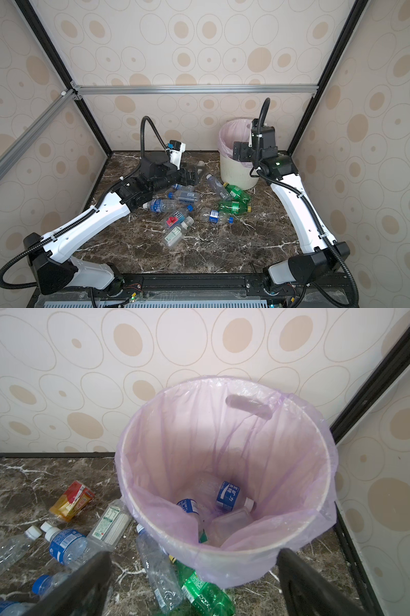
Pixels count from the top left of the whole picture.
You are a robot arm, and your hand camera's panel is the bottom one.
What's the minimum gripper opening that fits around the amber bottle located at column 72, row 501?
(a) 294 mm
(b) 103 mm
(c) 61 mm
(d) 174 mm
c
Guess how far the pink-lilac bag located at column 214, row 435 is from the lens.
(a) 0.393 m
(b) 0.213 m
a
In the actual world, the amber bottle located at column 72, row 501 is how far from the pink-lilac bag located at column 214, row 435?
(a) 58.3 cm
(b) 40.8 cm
b
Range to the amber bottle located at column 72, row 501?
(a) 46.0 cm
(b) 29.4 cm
a
